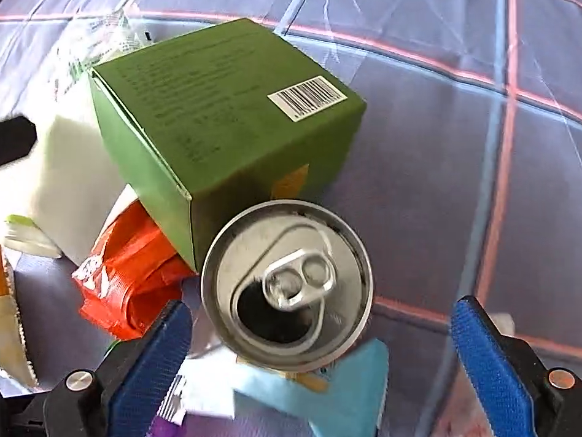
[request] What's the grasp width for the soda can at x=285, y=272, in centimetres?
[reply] That'd be about 5.5 centimetres.
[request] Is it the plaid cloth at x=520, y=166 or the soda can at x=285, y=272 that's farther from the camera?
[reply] The plaid cloth sits farther back.
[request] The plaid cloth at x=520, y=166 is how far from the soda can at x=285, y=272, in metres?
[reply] Roughly 0.181 metres in a straight line.
